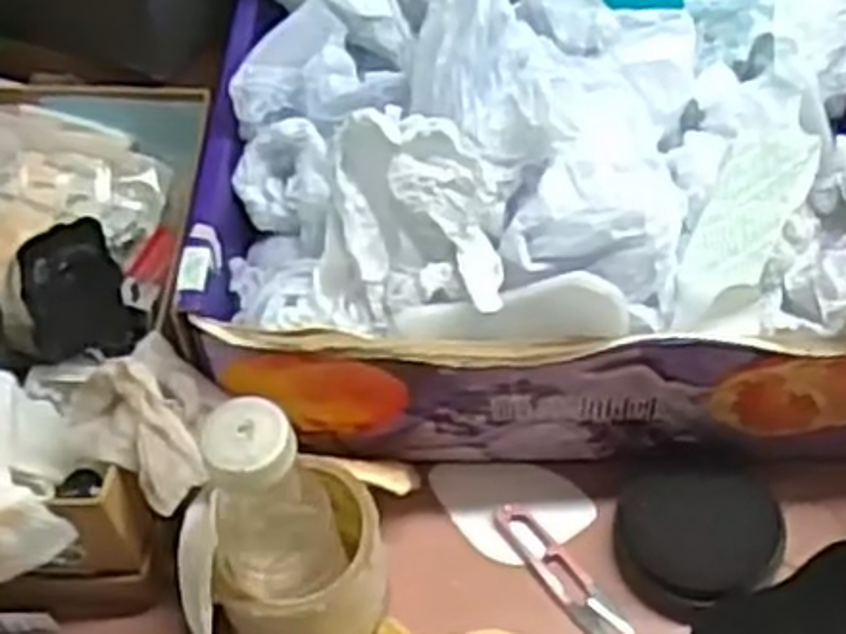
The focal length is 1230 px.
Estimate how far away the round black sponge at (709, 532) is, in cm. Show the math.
Edge pixels: (612, 542), (786, 542)
Physical span ≈ 9.7 cm
Span in pixels = 786 - 612 = 174 px
Distance = focal length * physical span / span in pixels = 1230 * 9.7 / 174 = 68.6 cm
